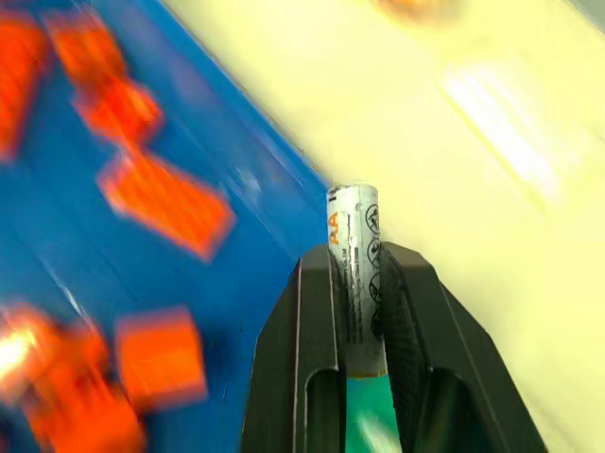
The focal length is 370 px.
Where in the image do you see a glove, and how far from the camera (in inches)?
Not found
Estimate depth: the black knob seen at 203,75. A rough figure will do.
Black knob not found
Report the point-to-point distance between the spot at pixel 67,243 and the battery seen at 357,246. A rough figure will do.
6 inches
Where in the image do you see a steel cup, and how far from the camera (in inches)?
Not in view
